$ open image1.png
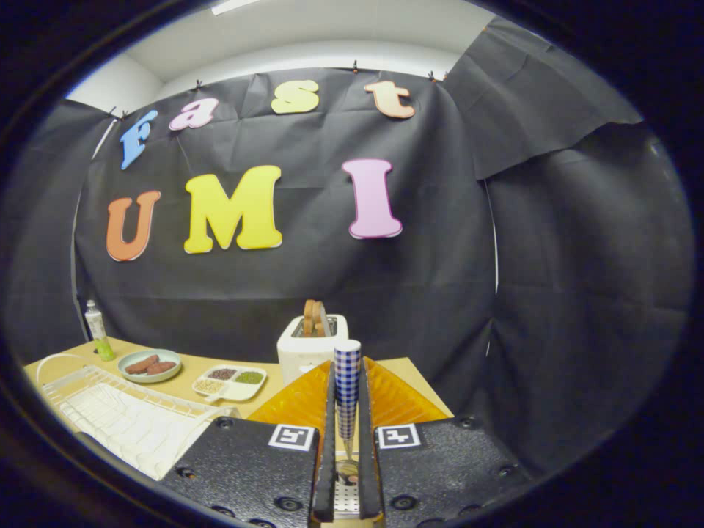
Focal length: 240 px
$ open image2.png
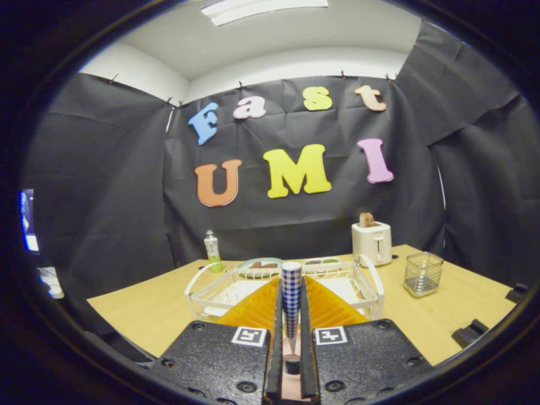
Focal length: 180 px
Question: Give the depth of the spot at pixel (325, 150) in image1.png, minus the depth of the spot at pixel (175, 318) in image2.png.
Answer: 15.7 in.

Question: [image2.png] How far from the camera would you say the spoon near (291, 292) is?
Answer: 4.2 in.

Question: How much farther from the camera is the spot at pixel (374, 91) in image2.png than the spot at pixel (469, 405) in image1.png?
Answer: 6.7 in.

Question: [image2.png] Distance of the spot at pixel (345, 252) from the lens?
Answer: 34.6 in.

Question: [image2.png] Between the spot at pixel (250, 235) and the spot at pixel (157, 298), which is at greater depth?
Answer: The spot at pixel (250, 235).

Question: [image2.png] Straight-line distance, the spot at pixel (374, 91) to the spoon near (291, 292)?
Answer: 58.1 in.

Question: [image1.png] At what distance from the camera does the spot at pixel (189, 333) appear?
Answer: 24.9 in.

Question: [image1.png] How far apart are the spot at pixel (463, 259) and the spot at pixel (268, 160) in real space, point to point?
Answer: 29.8 in.

